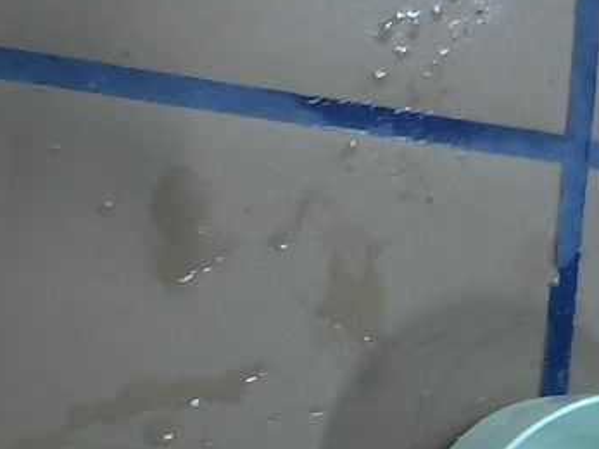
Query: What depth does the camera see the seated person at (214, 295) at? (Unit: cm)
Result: not in this picture
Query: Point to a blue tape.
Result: (206, 85)
